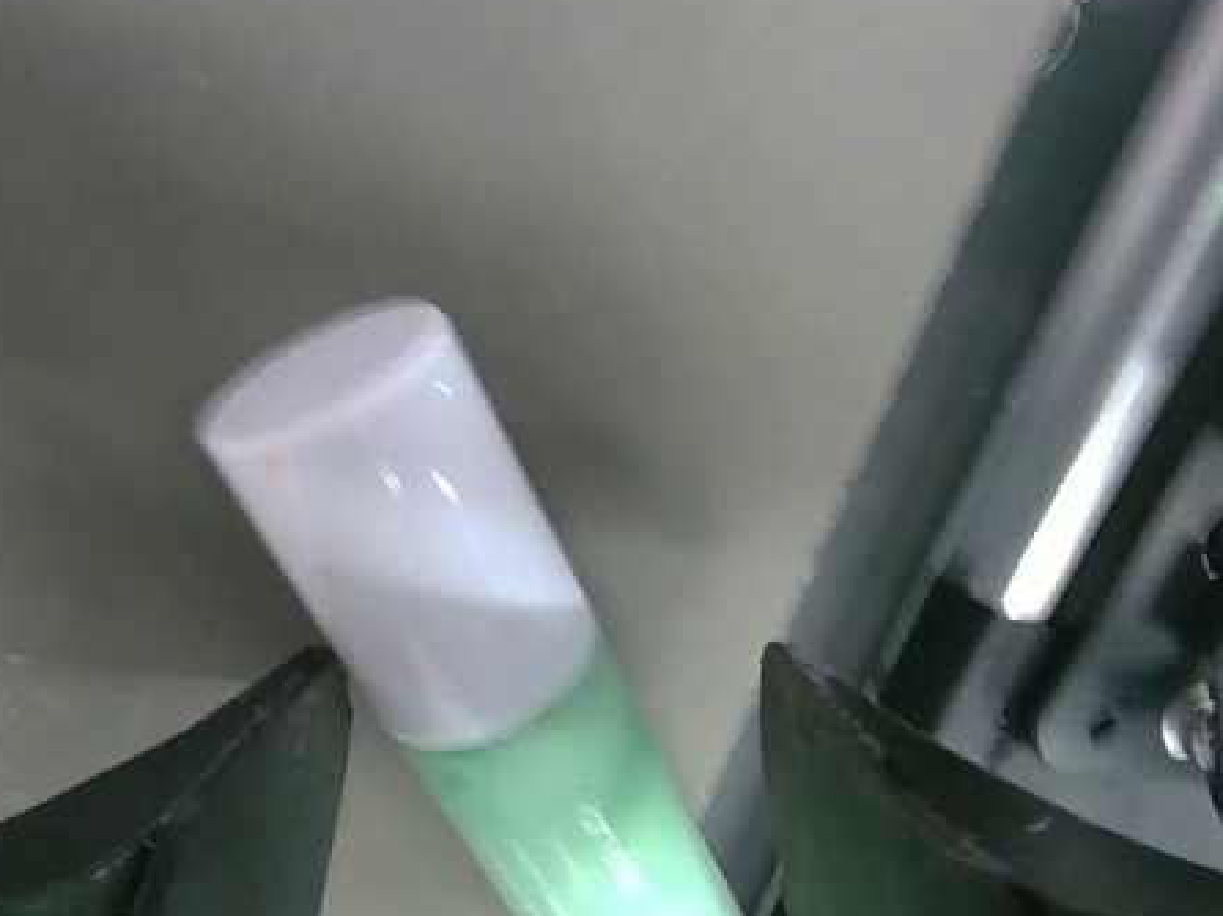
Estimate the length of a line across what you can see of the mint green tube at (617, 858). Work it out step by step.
Physical size ~ 2.9 cm
Edge pixels: (516, 913), (692, 818)
Apparent size = sqrt((692 - 516)**2 + (913 - 818)**2) = 200 px
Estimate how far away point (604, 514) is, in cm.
15.4
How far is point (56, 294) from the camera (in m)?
0.120
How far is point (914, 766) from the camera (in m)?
0.098
